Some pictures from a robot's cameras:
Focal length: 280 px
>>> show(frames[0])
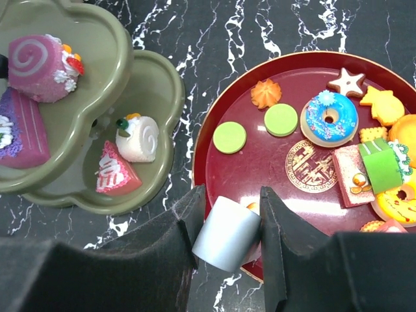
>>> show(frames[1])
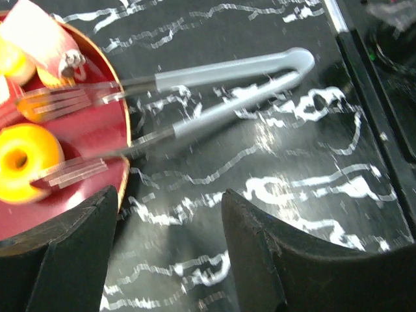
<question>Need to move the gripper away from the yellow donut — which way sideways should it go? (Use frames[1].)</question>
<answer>right</answer>
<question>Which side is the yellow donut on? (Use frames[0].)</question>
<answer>right</answer>
